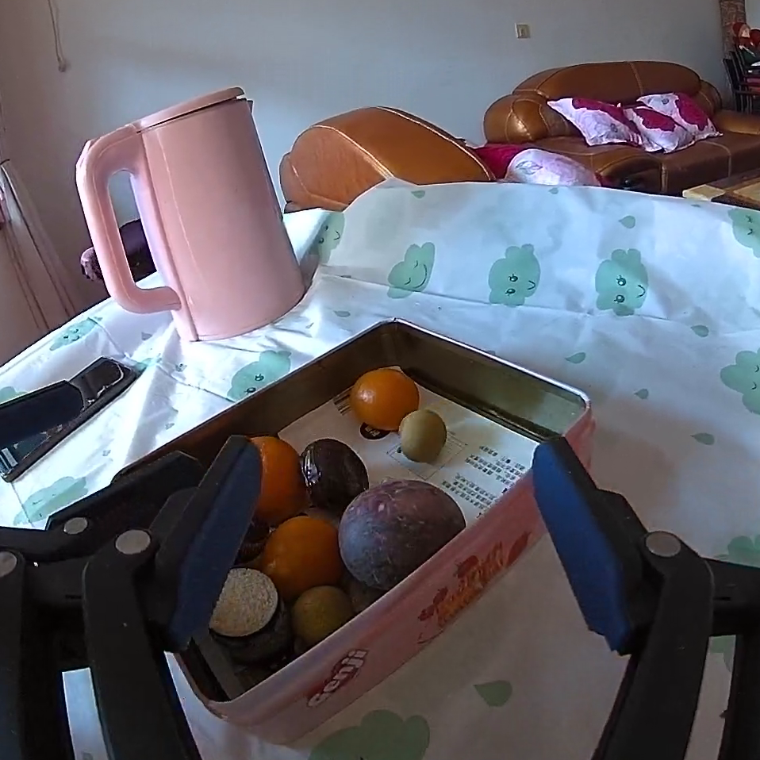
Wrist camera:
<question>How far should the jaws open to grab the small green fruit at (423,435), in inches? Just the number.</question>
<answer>1.0</answer>
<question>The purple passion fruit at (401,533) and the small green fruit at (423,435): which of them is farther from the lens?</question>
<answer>small green fruit</answer>
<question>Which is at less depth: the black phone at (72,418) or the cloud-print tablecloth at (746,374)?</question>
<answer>black phone</answer>
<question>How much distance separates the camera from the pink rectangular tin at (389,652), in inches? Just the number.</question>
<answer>5.8</answer>
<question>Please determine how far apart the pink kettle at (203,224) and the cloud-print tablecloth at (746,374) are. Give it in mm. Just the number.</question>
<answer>434</answer>
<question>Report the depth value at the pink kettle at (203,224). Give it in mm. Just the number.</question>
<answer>396</answer>
